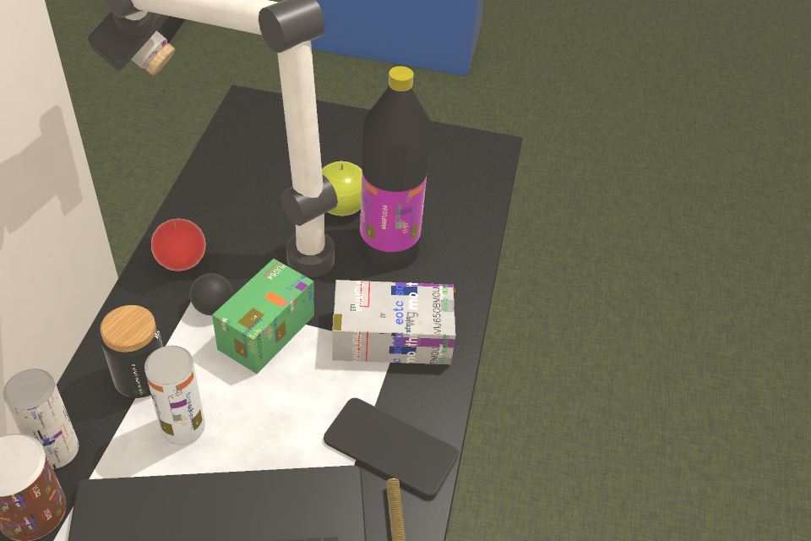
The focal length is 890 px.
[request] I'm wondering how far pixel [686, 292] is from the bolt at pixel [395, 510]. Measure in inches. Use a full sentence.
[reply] Measured in 3D, the distance from the bolt at pixel [395, 510] to pixel [686, 292] is 63.0 inches.
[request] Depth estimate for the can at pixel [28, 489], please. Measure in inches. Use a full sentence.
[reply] The range from the camera to the can at pixel [28, 489] is 36.1 inches.
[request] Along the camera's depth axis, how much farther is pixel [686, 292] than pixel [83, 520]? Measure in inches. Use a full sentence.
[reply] Along the depth axis, pixel [686, 292] lies beyond pixel [83, 520] by 55.7 inches.
